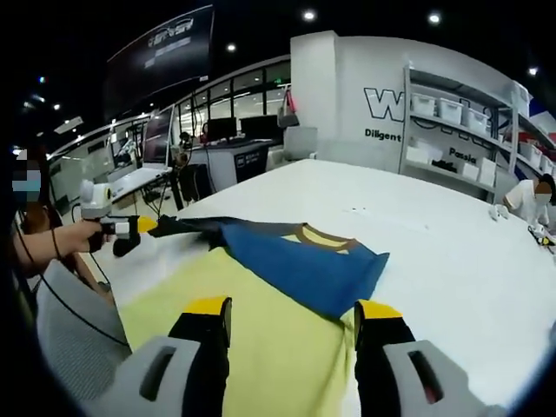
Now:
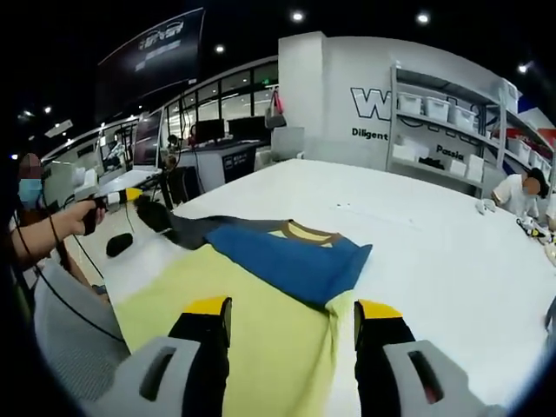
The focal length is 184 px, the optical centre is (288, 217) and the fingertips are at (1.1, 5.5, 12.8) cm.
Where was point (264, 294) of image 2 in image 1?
[277, 303]
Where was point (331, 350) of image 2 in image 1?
[345, 363]
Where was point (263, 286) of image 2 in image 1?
[276, 294]
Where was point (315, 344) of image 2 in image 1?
[329, 356]
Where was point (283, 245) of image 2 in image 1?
[297, 250]
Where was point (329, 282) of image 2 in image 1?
[344, 292]
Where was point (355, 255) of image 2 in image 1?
[372, 264]
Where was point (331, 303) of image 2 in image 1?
[347, 316]
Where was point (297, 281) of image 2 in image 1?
[311, 290]
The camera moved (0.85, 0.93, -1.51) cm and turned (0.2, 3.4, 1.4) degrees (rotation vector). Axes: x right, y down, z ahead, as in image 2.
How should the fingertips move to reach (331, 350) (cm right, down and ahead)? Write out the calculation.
In image 1: (345, 363)
Lens distortion: too large to triangulate
Depth by eye ~ 17.4 cm
Right of the camera ~ 5.1 cm
Down from the camera ~ 16.0 cm
From the fingertips = (right, down, depth) - fingertips = (5.1, 16.0, 17.4) - (1.1, 5.5, 12.8) = (4.0, 10.5, 4.6) cm
Would the fingertips close on that exact spot? no
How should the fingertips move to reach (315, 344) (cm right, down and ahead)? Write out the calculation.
In image 1: (329, 356)
Lens distortion: too large to triangulate
Depth by eye ~ 18.8 cm
Right of the camera ~ 3.4 cm
Down from the camera ~ 15.8 cm
From the fingertips = (right, down, depth) - fingertips = (3.4, 15.8, 18.8) - (1.1, 5.5, 12.8) = (2.3, 10.3, 6.0) cm
Would the fingertips close on that exact spot? no
